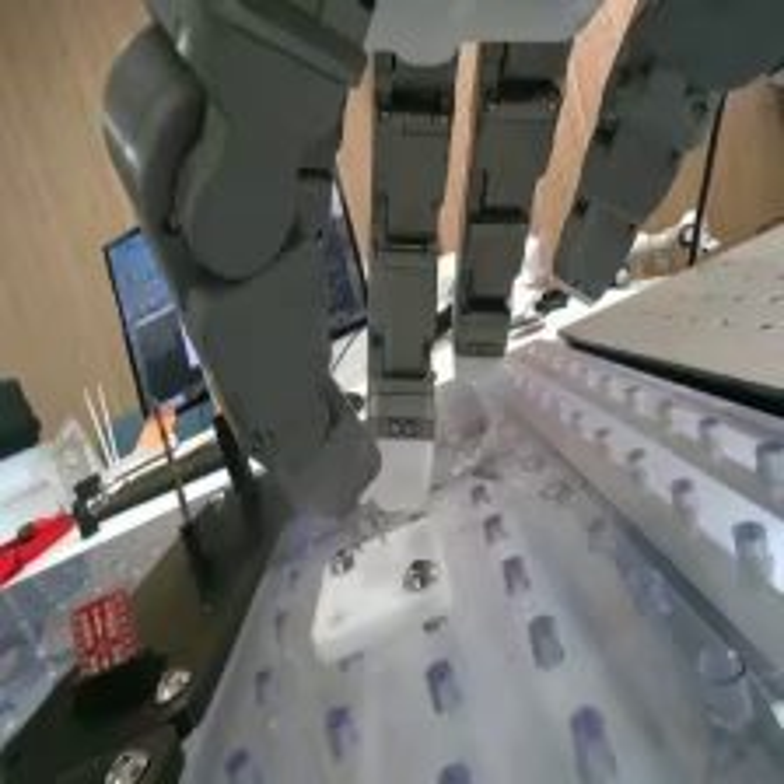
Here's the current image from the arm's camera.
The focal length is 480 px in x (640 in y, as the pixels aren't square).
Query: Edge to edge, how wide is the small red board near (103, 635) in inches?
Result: approximately 0.7 inches
